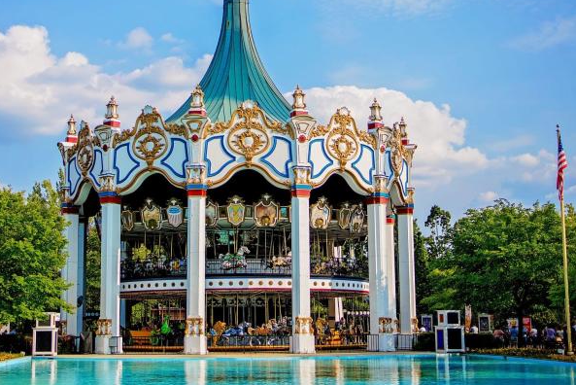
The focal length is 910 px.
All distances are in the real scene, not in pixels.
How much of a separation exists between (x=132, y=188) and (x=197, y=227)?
16.5ft

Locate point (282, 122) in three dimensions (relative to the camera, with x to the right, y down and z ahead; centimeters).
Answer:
(-33, -390, 5098)

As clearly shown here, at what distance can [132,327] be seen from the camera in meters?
66.5

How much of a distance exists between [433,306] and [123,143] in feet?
91.7

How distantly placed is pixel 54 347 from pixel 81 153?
13861 millimetres

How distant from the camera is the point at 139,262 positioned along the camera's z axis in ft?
176

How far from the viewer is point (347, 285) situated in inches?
2086

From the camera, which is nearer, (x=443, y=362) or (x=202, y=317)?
(x=443, y=362)

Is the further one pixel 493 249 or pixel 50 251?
pixel 493 249

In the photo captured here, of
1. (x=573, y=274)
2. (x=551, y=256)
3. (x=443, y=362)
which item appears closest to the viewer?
(x=443, y=362)

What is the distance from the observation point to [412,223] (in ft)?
194

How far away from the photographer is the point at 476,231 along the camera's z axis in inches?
2183

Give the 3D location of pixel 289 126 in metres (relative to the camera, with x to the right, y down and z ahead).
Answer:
(0.10, -3.65, 50.63)

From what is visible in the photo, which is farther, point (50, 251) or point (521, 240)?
point (521, 240)

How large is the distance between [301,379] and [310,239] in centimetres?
3105

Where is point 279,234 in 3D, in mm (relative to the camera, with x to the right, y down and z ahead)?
(-540, 2574, 55499)

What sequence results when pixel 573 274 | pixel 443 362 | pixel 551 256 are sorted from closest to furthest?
pixel 443 362 → pixel 573 274 → pixel 551 256

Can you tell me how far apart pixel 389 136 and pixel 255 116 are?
8.96m

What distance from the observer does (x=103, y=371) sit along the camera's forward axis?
31.6m

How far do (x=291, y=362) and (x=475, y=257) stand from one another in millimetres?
19461

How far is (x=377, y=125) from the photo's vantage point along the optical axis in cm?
5475

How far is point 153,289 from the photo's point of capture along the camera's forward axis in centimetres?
5112

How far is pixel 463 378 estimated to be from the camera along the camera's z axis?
26433mm
